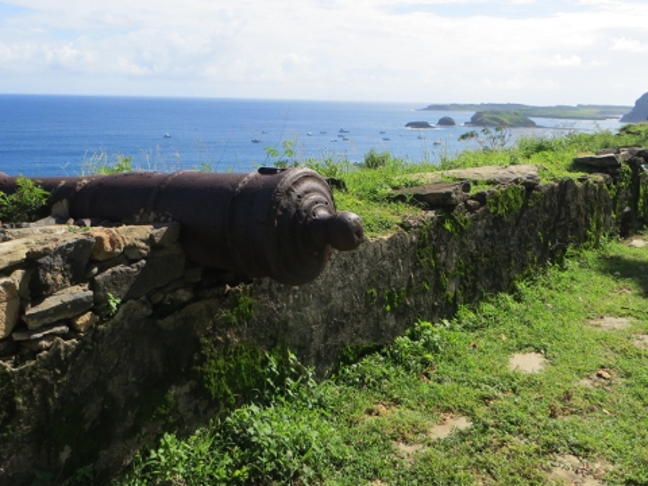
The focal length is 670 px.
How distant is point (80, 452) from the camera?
3.05m

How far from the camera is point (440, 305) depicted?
5531 millimetres

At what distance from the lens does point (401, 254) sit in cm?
502

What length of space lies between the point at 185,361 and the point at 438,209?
2740 millimetres

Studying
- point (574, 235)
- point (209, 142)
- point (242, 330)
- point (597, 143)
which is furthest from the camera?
point (209, 142)

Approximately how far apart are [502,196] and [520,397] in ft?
7.77

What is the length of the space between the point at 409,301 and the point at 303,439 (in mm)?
1850

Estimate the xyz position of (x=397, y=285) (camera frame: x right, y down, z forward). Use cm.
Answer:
(55, 32, 502)

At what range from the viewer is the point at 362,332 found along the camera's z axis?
15.7 feet

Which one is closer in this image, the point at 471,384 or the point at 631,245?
the point at 471,384

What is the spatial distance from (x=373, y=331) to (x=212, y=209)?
1935 millimetres

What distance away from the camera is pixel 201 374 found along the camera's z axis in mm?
3646

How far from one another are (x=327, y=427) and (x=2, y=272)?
6.55 ft

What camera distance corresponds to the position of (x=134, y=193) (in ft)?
12.3

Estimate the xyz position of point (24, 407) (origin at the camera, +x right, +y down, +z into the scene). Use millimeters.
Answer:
(-1244, 683, 2790)

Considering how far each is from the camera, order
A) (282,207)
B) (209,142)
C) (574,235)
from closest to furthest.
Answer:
(282,207)
(574,235)
(209,142)

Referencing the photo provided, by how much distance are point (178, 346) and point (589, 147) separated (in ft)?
28.5

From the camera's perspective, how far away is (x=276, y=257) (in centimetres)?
325

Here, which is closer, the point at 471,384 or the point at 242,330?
the point at 242,330

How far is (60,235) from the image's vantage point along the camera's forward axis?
3104 millimetres

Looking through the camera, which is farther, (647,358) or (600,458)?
(647,358)

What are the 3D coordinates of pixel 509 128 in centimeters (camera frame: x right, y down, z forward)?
(319, -196, 1156)

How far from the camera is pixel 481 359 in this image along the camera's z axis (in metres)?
4.97
